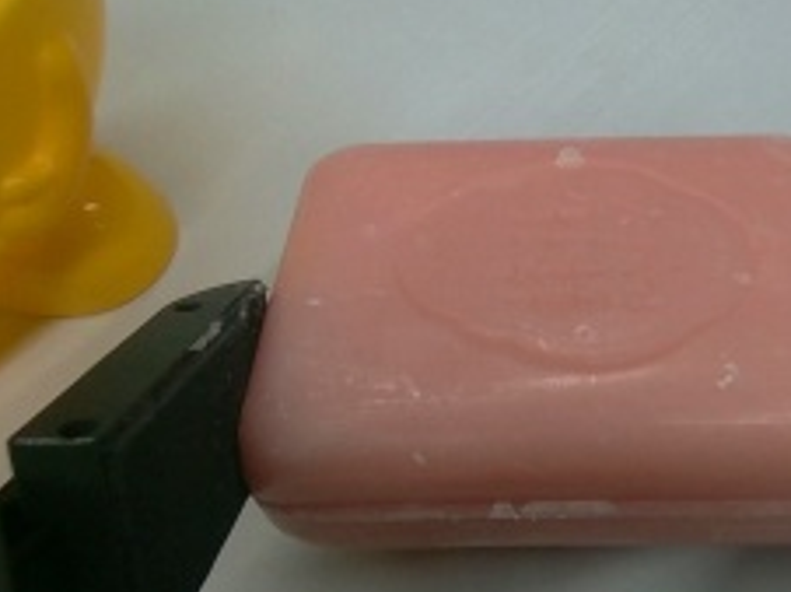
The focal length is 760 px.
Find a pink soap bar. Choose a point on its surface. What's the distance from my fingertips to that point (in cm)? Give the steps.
Where the fingertips would meet: pixel (565, 331), depth ≈ 11.4 cm
Pink soap bar: pixel (586, 355), depth ≈ 7.9 cm
Forward = object depth − fingertip depth = 7.9 − 11.4 = -3.5 cm
Right of the fingertips ≈ -0.1 cm
Down from the fingertips ≈ 0.0 cm
Straight-line distance = √(forward² + right² + down²) = √((-3.5)² + (-0.1)² + 0.0²) = 3.5 cm
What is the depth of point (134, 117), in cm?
15.4
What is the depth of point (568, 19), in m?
0.16
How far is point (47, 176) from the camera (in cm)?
10.1
